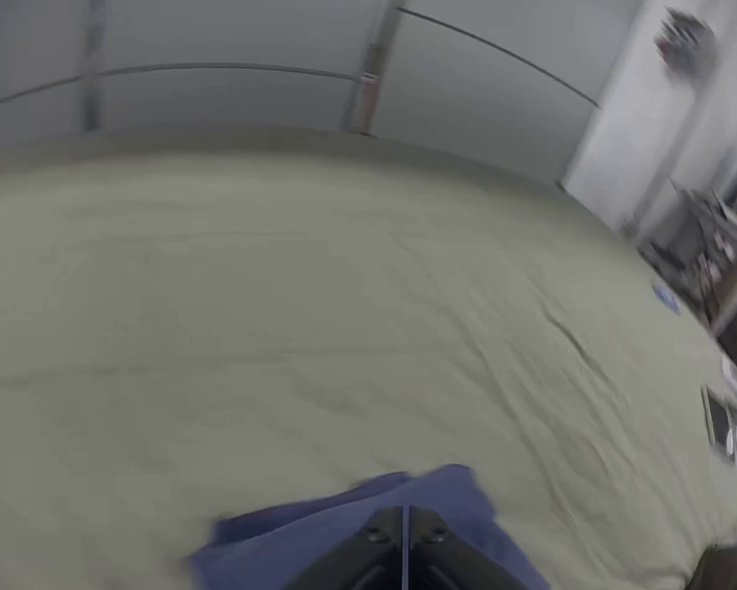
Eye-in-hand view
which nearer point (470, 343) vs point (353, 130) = point (470, 343)
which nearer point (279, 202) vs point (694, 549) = point (694, 549)
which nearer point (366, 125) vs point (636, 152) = point (366, 125)
